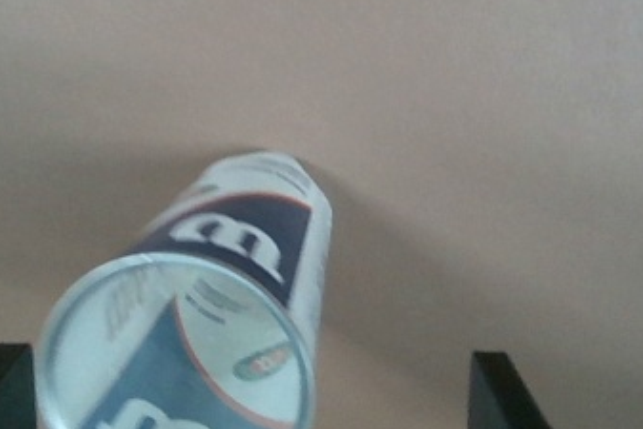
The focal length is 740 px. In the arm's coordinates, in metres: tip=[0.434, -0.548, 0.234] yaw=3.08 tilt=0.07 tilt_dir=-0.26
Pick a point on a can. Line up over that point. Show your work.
Can: pixel (138, 418)
Going straight down, the gripper lands at: (270, 334)
Offset right in the picture ≈ -0.047 m
Offset up in the picture ≈ -0.039 m
Picture right, in the arm's axes = (cos(yaw), sin(yaw)) = (cos(3.08), sin(3.08)) = (-0.998, 0.062)
Picture up, in the arm's axes = (-sin(yaw), cos(yaw)) = (-0.062, -0.998)
Move = offset right * picture right + offset up * picture up = -0.047 * (-0.998, 0.062) + (-0.039) * (-0.062, -0.998) = (0.049, 0.036) m
New position = tip + move = (0.434, -0.548) + (0.049, 0.036) = (0.483, -0.512) m
Length of the move = sqrt(0.049^2 + 0.036^2) = 0.061 m
Already lined up (within 0.02 m)? 0.061 >= 0.02, so no
